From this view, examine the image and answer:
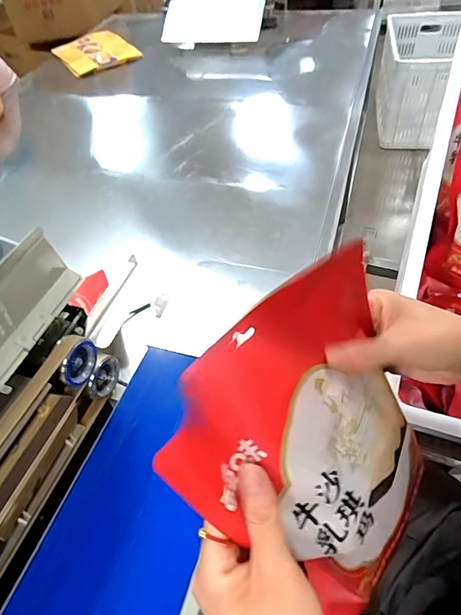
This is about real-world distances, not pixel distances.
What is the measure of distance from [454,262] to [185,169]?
638 millimetres

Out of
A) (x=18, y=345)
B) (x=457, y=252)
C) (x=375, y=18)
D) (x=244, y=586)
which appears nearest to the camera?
(x=244, y=586)

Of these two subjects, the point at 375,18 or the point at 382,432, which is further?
the point at 375,18

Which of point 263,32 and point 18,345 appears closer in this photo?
point 18,345

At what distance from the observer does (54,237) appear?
3.070 ft

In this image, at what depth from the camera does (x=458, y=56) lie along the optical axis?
2.318 ft

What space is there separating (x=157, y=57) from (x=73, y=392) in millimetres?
1501

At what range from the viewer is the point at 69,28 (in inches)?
75.38

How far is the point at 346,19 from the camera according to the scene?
1600mm

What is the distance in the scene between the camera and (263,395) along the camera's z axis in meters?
0.252

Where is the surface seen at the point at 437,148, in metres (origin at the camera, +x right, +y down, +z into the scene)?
(0.367, -0.282, 0.740)

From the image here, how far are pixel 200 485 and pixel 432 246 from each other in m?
0.617

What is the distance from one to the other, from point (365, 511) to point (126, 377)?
436 millimetres

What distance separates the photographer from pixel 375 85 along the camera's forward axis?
2.146 m

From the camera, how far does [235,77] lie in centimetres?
165.2

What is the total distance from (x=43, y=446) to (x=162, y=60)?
1.554 m

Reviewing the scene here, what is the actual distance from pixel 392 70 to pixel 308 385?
2174 mm

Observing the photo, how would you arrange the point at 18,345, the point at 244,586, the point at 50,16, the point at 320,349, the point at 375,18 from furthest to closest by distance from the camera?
the point at 50,16 > the point at 375,18 > the point at 18,345 > the point at 320,349 > the point at 244,586

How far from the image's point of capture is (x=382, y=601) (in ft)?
1.483

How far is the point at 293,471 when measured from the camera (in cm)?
25.9

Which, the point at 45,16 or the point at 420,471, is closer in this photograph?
the point at 420,471

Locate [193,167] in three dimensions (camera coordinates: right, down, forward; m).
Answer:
(-0.088, -0.337, 1.007)

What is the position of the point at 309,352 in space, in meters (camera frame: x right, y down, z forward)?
(0.053, 0.030, 0.279)
